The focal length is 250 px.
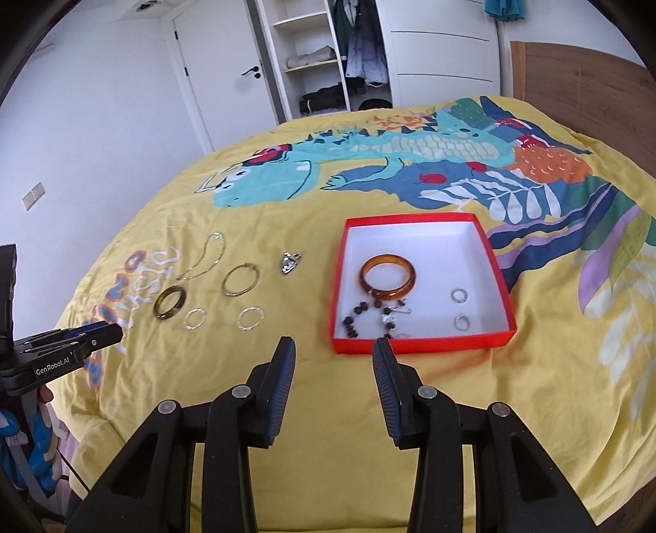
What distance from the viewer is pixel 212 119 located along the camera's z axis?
183.8 centimetres

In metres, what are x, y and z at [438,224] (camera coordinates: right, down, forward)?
(0.163, -0.087, 0.367)

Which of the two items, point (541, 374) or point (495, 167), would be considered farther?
point (495, 167)

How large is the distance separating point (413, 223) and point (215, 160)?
3.436 ft

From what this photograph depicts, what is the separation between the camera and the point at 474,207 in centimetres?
38.6

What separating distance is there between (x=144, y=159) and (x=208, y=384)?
2.070 meters

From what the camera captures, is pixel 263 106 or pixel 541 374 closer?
pixel 541 374

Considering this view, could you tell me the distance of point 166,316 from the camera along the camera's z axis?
367mm

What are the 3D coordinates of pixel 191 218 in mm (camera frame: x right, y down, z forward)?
(-385, -165, 594)

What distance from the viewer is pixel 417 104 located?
1210 mm

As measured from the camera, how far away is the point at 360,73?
115.3 cm

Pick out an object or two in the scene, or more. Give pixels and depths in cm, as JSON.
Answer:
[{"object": "red box", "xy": [418, 343], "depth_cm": 24.2}]

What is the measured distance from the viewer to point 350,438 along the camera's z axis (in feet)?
0.680

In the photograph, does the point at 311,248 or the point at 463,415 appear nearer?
the point at 463,415

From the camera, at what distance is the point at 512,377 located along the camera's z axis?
0.201m

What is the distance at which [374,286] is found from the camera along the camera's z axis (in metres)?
0.332

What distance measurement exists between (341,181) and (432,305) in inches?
14.61

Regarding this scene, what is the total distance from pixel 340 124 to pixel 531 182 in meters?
0.795
